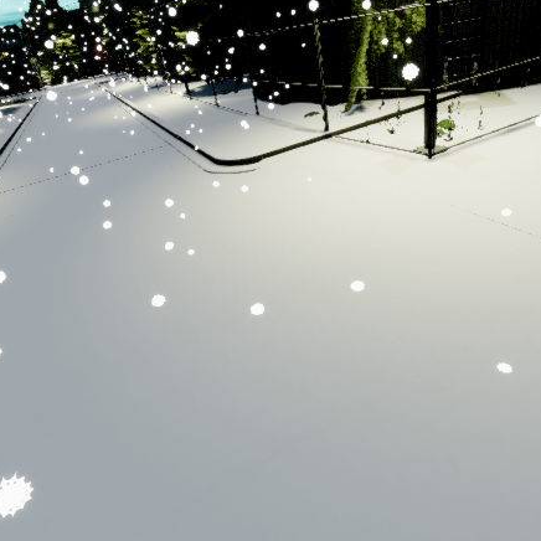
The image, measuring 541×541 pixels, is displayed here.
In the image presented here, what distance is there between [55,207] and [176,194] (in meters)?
3.65

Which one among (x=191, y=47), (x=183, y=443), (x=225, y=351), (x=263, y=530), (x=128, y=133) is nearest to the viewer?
(x=263, y=530)

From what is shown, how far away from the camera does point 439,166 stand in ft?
27.3

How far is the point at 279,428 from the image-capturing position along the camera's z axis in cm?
401

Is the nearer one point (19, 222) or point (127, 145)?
point (19, 222)

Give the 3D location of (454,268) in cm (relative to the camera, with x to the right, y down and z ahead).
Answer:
(251, -6, 561)

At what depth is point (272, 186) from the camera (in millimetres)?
9234

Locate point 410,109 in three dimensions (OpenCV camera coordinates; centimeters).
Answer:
(438, -512, 1223)

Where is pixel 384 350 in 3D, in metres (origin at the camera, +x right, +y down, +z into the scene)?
(1.24, 0.85, 4.61)

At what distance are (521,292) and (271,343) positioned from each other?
310cm

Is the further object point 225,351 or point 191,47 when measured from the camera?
point 191,47

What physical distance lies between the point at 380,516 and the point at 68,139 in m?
21.4

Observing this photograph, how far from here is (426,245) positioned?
244 inches

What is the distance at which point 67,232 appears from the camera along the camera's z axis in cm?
895

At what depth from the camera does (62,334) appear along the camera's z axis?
18.9 ft

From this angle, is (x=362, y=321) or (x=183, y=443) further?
(x=362, y=321)

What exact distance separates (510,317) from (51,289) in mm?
6929

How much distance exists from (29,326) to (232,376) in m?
3.59

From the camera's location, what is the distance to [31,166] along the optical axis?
15443 millimetres

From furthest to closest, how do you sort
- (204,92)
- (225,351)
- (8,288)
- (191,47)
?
(204,92)
(191,47)
(8,288)
(225,351)

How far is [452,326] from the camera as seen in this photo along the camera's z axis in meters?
4.73

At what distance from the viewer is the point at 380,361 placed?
450cm

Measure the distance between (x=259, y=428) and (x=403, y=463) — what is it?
51.2 inches
